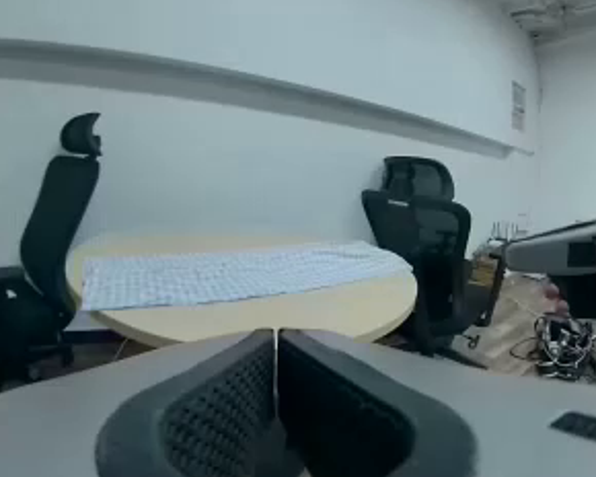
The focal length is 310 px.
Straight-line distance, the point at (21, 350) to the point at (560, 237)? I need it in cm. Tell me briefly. The point at (560, 237) lies at a distance from the point at (21, 350) of about 143.3 centimetres.
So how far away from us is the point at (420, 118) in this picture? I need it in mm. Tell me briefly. The camera is separated from the point at (420, 118) by 2178 millimetres.
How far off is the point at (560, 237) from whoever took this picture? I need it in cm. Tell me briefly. From the viewpoint of this photo, the point at (560, 237) is 21.6 centimetres away.
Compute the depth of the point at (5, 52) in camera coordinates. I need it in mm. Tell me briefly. The point at (5, 52) lies at roughly 894 millimetres from the camera.
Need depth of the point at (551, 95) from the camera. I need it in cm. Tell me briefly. Along the camera's viewing axis, the point at (551, 95) is 315.1 centimetres out.
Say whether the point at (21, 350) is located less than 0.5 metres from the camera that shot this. no
